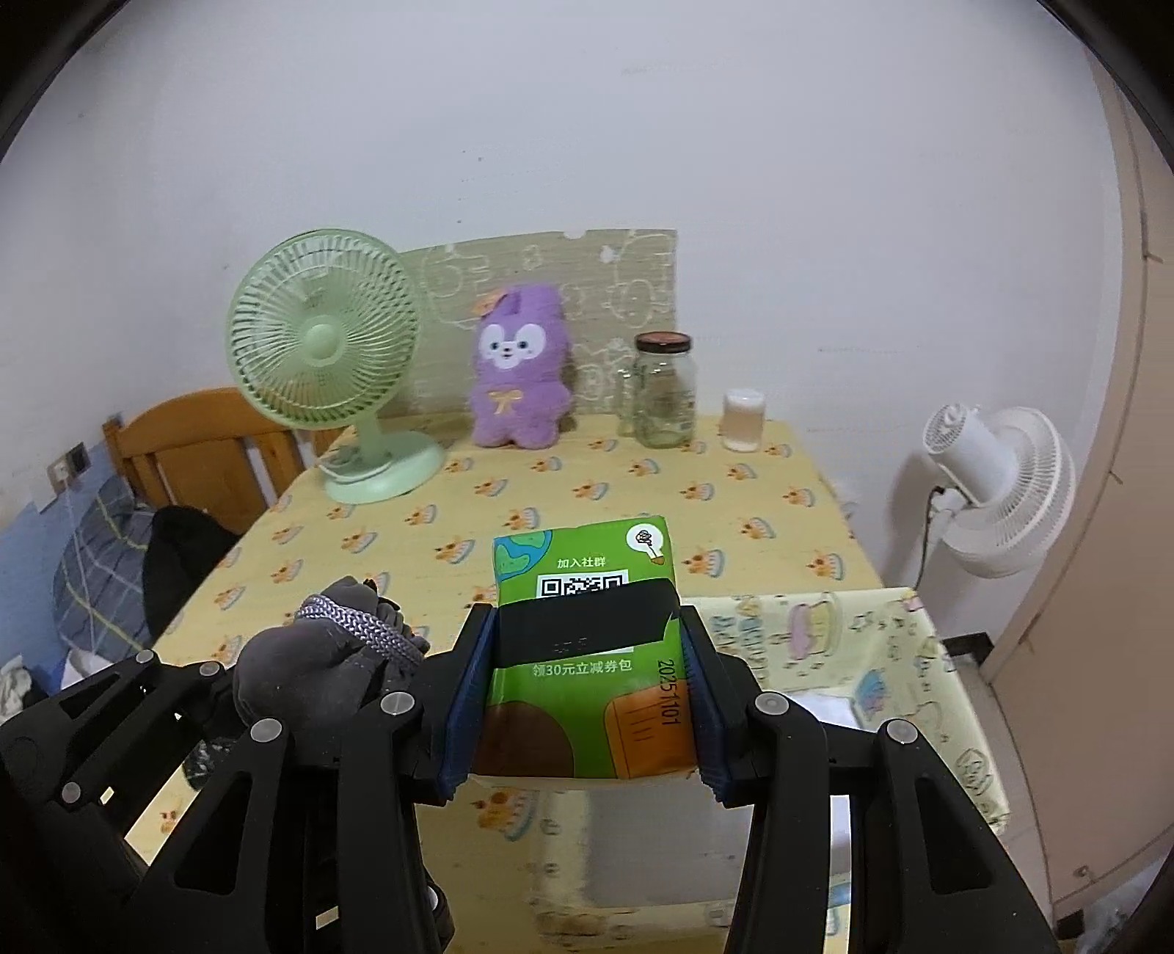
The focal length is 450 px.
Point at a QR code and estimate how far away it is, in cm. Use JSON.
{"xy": [556, 584], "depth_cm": 11.5}
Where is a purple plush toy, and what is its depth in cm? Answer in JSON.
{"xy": [519, 398], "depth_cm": 56.4}
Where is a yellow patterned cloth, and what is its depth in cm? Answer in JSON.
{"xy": [752, 521], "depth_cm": 43.3}
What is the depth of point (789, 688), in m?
0.24
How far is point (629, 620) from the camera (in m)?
0.10
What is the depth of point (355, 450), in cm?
55.7
